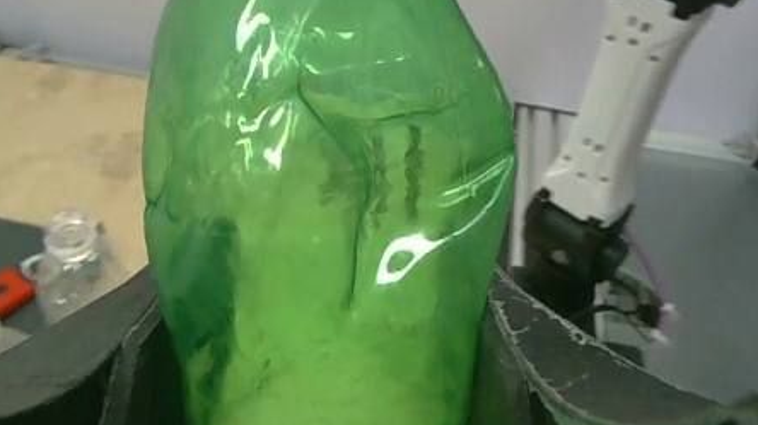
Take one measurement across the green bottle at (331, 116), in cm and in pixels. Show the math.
Physical span ~ 4.9 cm
Edge pixels: (147, 116), (509, 116)
Span in the image = 509 - 147 = 362 px
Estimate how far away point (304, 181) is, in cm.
9.0
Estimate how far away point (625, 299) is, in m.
0.707
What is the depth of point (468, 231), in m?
0.101
